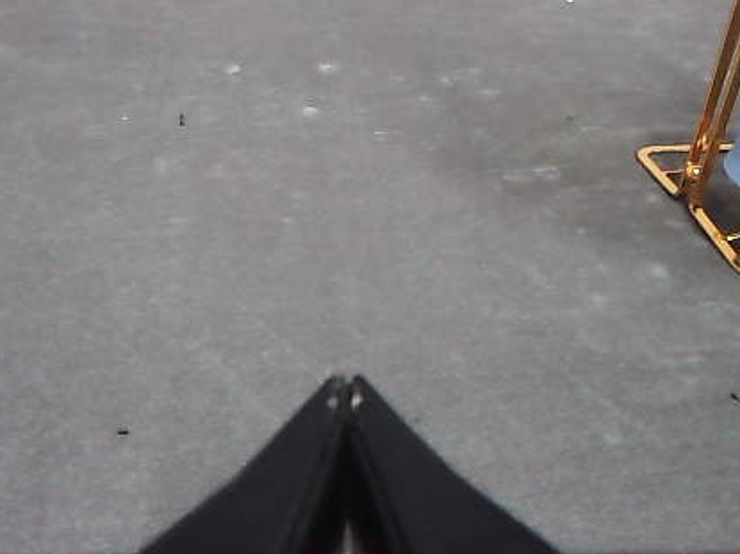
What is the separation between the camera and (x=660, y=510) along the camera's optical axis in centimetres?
26.2

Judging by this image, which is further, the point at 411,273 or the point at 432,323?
the point at 411,273

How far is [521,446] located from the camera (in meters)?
0.280

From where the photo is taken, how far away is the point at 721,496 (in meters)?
0.268

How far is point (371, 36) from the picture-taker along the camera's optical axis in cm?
59.8

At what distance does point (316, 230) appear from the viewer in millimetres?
381

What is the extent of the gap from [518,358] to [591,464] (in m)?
0.053

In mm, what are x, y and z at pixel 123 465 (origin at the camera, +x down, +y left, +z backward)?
(61, 80, -265)

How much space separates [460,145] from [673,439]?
0.731ft

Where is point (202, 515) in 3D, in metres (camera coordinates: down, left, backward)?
(0.026, 0.018, -0.088)

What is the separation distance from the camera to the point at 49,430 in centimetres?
27.5

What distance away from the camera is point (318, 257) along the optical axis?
0.363 m

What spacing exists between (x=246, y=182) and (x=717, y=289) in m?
0.228

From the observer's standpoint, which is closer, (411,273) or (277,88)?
(411,273)

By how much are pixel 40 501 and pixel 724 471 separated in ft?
0.723

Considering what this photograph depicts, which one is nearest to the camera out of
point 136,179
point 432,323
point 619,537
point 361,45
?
point 619,537

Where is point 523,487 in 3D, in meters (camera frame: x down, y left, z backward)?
(0.067, -0.049, -0.266)

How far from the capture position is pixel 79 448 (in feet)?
0.884

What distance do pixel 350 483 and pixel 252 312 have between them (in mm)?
220

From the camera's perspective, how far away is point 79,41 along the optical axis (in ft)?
1.854

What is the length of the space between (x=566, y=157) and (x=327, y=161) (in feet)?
0.436

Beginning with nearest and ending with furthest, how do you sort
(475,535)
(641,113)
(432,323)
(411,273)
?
(475,535), (432,323), (411,273), (641,113)

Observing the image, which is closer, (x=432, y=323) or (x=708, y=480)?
(x=708, y=480)
